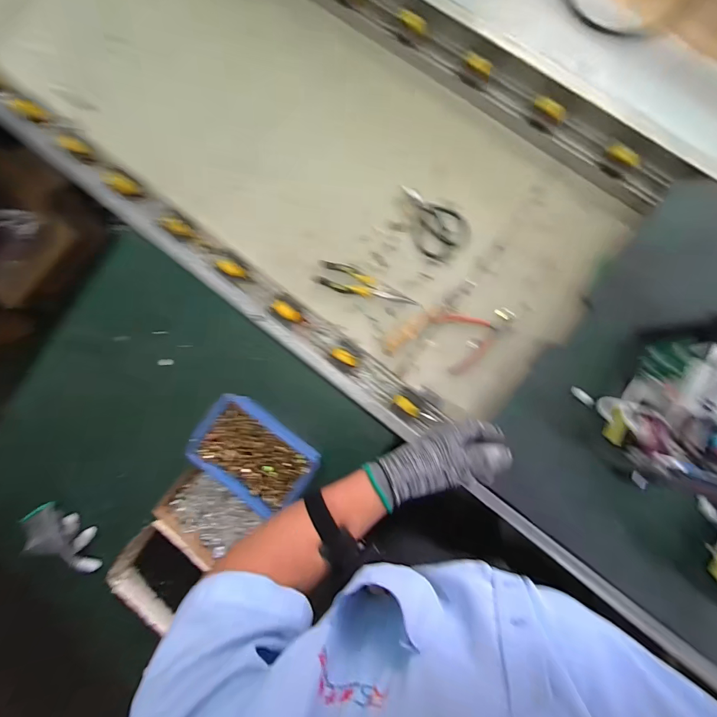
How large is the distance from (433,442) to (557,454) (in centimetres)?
47.1

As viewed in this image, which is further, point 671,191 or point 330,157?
point 330,157

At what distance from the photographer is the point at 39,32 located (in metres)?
0.814

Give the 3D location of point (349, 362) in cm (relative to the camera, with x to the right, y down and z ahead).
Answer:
(-1.6, 0.8, 68.6)

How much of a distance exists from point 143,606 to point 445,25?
1.186 m

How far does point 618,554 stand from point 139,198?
110.9 cm

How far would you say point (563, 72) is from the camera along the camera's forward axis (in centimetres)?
57.8

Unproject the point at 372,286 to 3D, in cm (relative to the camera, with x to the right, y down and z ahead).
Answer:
(2.7, -13.9, 70.0)

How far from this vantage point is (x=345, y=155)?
0.768 metres

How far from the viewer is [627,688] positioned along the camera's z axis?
0.792ft

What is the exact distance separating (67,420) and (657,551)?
110.5 cm

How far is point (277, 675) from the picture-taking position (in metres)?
0.261

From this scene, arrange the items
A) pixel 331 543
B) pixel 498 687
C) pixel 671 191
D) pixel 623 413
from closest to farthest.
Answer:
pixel 498 687, pixel 331 543, pixel 623 413, pixel 671 191

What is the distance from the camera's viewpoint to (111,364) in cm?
77.2

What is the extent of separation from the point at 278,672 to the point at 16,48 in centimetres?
125.7

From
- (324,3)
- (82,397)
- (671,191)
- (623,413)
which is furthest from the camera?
(82,397)

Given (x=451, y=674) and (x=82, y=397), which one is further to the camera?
(x=82, y=397)

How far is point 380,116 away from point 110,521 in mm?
958

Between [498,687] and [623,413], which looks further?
[623,413]

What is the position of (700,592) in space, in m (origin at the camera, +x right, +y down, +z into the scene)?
(0.514, 0.352, 0.550)

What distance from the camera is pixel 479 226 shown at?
0.685 m

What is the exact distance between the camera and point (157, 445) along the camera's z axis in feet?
2.340

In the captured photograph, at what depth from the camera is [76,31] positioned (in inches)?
27.78
